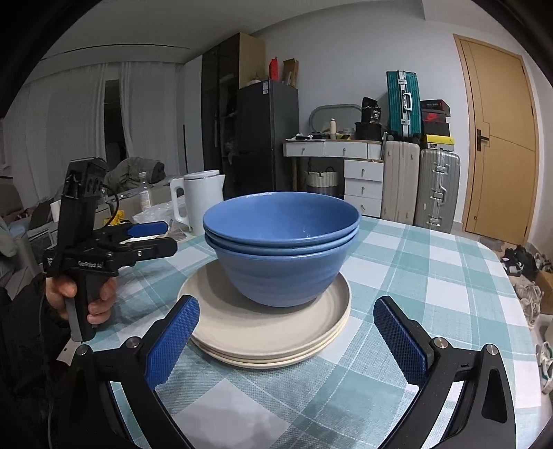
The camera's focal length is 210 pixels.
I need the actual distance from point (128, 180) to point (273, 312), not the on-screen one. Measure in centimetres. It's about 223.2 cm.
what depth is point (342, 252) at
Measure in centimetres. It's 22.0 cm away.
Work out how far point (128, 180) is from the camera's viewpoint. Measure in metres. I'd estimate 1.666 m.
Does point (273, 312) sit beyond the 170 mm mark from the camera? Yes
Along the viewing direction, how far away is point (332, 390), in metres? The depth is 0.178 m.
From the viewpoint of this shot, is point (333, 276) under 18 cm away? No
